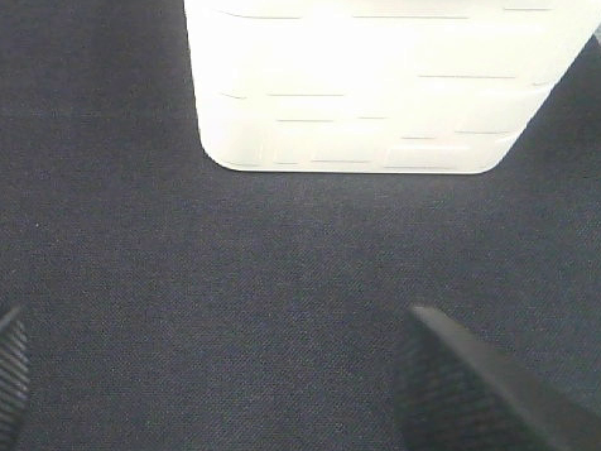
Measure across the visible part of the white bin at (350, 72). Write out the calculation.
Physical span ≈ 20.1 cm
Edge pixels: (188, 40), (587, 40)
Span in the image = 587 − 188 = 399 px
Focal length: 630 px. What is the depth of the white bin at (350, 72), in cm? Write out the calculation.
Distance from the camera = focal length × physical span ÷ span in the image = 630 × 20.1 ÷ 399 = 31.7 cm
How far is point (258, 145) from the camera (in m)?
0.393
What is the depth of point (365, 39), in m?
0.317
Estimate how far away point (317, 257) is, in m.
0.377
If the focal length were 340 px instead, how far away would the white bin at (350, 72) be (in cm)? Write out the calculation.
Distance from the camera = focal length × physical span ÷ span in the image = 340 × 20.1 ÷ 399 = 17.1 cm
